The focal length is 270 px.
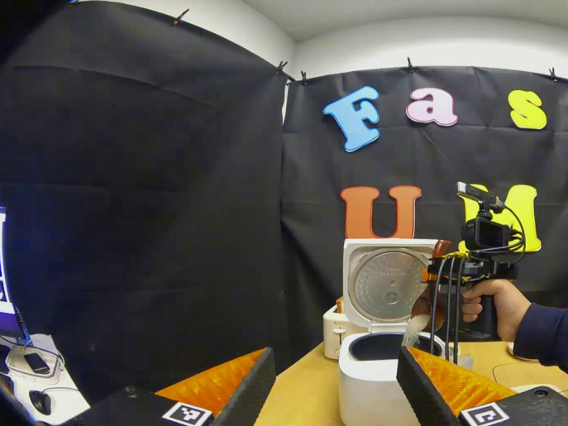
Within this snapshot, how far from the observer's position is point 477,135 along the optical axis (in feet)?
2.767

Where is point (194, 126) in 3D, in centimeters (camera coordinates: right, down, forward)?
(-34.1, -35.8, 88.6)

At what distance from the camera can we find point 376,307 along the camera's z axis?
1.783 feet

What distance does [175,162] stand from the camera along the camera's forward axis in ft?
2.750

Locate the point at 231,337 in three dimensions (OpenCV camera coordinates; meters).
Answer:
(-0.227, 0.520, 0.893)

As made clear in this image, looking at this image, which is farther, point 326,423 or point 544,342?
point 326,423

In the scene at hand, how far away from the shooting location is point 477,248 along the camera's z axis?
11.89 inches

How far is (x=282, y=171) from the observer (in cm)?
117.9

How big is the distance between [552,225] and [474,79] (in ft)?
2.763

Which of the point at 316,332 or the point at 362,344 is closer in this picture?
the point at 362,344

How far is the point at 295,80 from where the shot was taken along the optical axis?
50.23 inches

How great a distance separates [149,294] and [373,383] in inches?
28.21

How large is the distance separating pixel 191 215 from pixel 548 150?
4.752ft

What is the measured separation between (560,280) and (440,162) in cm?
75.3

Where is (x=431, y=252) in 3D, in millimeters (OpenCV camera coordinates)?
(323, 97, 508)

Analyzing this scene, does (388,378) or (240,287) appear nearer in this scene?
(388,378)

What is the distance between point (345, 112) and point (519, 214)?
910mm

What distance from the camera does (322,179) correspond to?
1109mm

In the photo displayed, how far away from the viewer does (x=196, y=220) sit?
0.882 m

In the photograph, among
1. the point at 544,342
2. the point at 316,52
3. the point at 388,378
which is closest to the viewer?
the point at 544,342

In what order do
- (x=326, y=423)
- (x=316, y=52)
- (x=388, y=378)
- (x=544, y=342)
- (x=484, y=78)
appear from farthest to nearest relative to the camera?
(x=316, y=52), (x=484, y=78), (x=326, y=423), (x=388, y=378), (x=544, y=342)

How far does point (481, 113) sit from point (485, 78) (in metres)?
0.253

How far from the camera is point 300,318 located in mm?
1055
